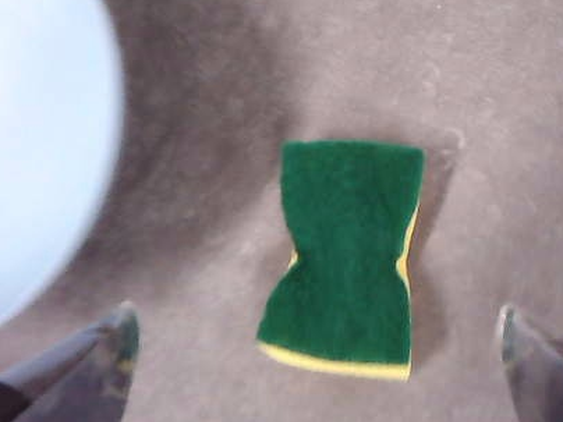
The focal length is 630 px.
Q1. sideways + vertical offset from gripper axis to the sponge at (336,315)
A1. 0.3 in right, 2.7 in down.

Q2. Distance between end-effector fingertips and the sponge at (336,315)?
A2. About 5.4 in.

